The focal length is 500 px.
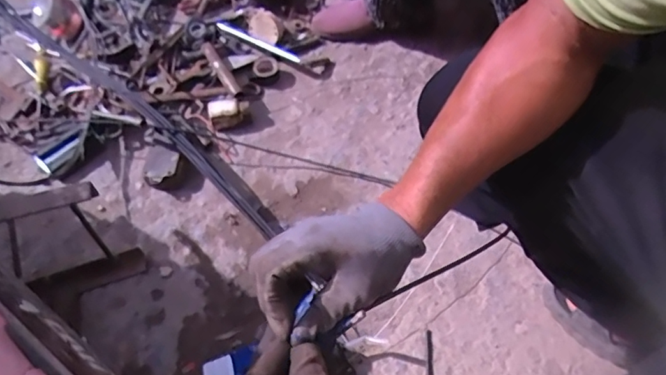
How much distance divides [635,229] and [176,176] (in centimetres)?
65.3

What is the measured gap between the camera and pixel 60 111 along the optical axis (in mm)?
906

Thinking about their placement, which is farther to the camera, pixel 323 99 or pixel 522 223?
pixel 323 99

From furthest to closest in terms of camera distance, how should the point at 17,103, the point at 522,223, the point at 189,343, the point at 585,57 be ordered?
the point at 17,103 > the point at 189,343 > the point at 522,223 > the point at 585,57

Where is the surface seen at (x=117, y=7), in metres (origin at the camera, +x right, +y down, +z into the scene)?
(-0.470, -0.392, 1.086)

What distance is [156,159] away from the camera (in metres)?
0.817

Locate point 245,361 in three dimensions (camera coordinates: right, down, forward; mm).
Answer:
(-111, 220, 628)

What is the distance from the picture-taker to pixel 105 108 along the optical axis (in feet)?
2.871

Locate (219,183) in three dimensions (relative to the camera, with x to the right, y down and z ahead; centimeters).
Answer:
(-18.1, -0.6, 79.8)

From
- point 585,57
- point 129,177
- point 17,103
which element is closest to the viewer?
point 585,57

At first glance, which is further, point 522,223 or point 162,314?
point 162,314

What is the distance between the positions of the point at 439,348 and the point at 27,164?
76.5cm

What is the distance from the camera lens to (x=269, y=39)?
1.018 m

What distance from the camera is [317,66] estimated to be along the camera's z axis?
0.979 metres

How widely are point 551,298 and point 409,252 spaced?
38.3 cm

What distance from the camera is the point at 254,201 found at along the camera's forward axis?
807 mm

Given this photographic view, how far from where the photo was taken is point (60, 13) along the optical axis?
1.033 meters

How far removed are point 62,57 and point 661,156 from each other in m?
1.023

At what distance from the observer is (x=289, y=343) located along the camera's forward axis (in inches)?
14.21

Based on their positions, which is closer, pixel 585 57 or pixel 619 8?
pixel 619 8

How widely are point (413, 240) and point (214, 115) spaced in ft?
1.883

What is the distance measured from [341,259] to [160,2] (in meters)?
0.966

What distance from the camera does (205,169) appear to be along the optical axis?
80.1 cm
